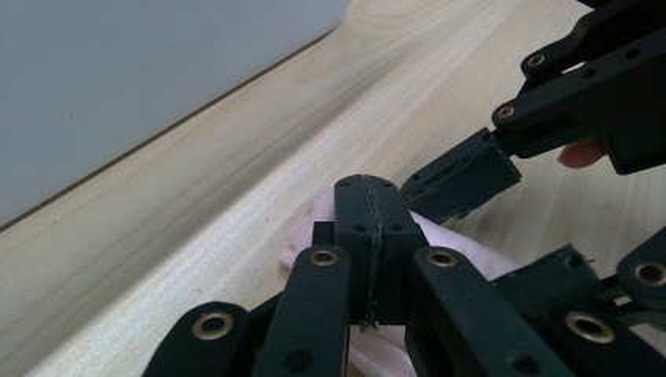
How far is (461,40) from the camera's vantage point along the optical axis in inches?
9.13

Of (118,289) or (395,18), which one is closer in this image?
(118,289)

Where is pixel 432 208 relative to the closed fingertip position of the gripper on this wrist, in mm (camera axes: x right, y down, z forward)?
(26, 0, 10)

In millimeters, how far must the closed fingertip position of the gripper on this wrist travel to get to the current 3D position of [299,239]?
24

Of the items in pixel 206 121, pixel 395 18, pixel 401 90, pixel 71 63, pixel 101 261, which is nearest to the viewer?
pixel 71 63

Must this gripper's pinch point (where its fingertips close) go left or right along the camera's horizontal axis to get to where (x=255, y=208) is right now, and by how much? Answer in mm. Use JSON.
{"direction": "left", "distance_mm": 39}

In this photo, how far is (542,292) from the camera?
0.069 m

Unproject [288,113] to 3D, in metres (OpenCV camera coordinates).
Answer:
(-0.021, -0.035, 0.158)

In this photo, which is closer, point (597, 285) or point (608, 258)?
point (597, 285)

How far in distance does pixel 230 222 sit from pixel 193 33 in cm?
6.5

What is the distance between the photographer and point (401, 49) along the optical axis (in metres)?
0.208

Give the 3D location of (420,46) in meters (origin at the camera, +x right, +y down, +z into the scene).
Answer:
(0.055, -0.090, 0.215)

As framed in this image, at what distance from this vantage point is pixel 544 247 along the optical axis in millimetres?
147

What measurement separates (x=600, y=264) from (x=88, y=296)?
19.5cm

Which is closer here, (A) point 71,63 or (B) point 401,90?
(A) point 71,63

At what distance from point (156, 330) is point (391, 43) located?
194mm

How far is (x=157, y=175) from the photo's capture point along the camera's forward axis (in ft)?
0.414

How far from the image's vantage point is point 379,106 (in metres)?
0.175

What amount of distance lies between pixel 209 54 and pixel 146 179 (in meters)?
0.052

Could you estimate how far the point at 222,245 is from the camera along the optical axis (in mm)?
117

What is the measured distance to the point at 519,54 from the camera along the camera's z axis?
0.239 meters

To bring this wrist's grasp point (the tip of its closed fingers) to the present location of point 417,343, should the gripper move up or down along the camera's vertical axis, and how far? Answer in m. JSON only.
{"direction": "down", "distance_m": 0.021}

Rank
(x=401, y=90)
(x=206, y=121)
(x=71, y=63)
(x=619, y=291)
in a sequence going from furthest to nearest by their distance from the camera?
(x=401, y=90), (x=206, y=121), (x=71, y=63), (x=619, y=291)

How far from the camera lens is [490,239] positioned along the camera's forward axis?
143 mm

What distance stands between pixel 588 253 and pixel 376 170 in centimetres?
10.1

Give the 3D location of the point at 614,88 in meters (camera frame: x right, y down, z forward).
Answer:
(0.076, -0.027, 0.091)

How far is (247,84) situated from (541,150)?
126 millimetres
